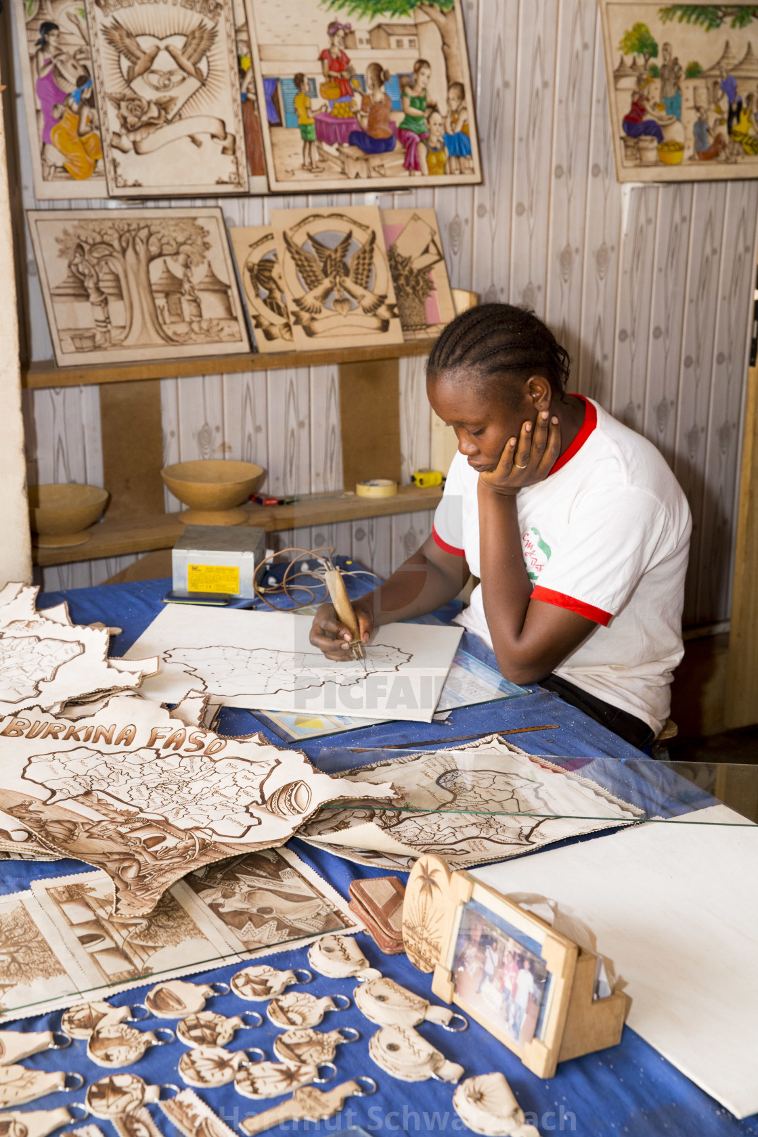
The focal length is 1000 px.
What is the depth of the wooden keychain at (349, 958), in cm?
100.8
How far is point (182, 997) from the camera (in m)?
0.955
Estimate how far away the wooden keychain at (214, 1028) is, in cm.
91.8
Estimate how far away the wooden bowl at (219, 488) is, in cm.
280.3
